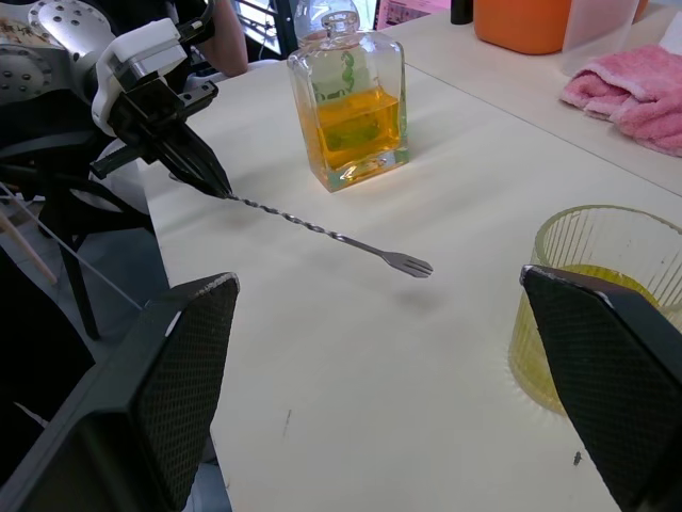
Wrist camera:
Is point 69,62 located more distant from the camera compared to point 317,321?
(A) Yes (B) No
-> A
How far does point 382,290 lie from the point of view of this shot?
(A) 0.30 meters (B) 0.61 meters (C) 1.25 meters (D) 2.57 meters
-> A
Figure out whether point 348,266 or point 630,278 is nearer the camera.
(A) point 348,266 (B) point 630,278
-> B
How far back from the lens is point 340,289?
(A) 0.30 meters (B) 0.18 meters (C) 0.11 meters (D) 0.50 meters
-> A
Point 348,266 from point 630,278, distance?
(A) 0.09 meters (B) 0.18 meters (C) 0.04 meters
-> B
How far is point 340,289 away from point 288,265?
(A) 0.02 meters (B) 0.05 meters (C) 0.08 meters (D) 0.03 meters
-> B
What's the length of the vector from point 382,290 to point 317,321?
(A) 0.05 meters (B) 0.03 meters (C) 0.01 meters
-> A
